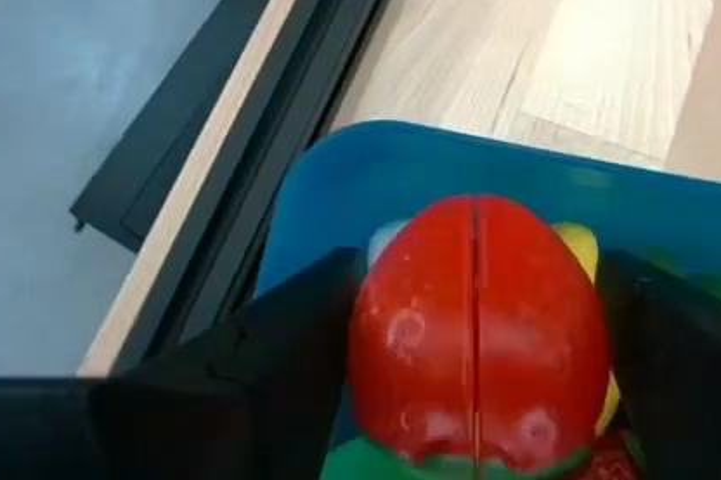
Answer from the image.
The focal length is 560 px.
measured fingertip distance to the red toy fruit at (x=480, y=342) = 3 cm.
